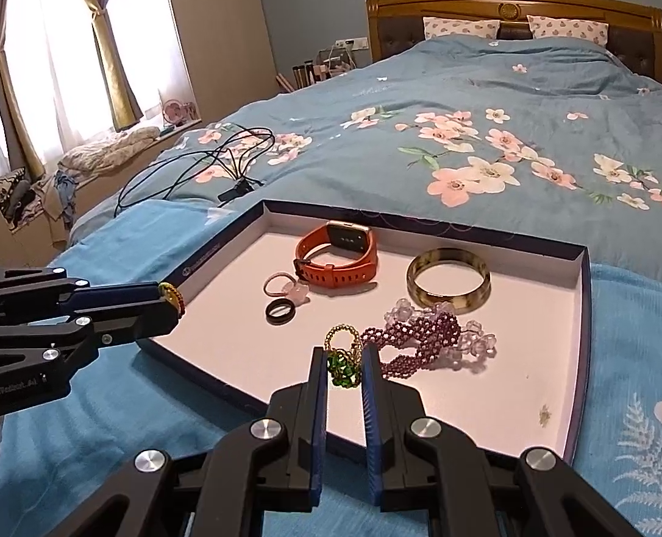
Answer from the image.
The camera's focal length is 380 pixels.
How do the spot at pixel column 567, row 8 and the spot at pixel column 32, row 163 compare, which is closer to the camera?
The spot at pixel column 567, row 8
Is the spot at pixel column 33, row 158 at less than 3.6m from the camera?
Yes
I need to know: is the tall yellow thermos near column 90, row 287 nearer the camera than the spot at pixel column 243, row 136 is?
Not in view
